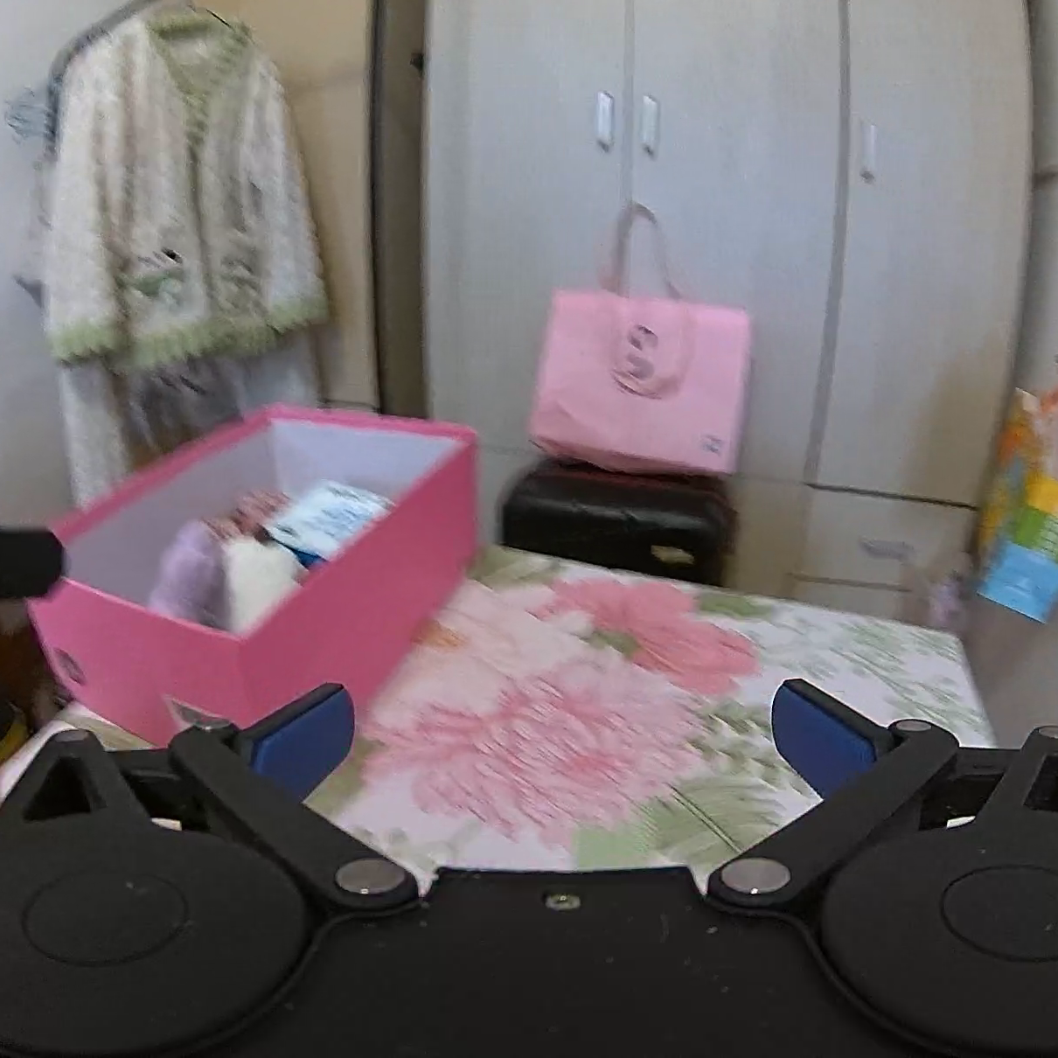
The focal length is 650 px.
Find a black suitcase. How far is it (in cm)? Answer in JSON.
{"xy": [640, 523], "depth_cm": 94.1}
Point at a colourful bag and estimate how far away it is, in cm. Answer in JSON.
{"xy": [640, 385], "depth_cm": 95.5}
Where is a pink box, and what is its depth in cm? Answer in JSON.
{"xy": [140, 669], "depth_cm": 27.7}
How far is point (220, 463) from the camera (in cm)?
47.3
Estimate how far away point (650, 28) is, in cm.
79.3
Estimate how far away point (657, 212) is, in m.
0.939
